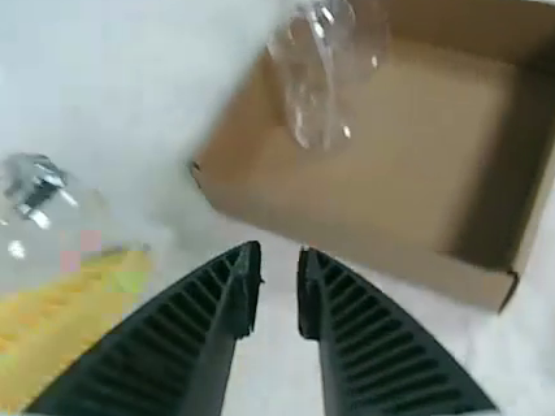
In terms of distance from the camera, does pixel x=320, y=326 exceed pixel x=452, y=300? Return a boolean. False
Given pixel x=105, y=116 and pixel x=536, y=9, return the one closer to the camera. Pixel x=536, y=9
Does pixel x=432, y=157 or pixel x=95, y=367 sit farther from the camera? Pixel x=432, y=157
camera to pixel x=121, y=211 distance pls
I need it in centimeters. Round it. 39 cm
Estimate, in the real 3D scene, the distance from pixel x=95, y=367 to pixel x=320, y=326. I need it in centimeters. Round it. 5 cm
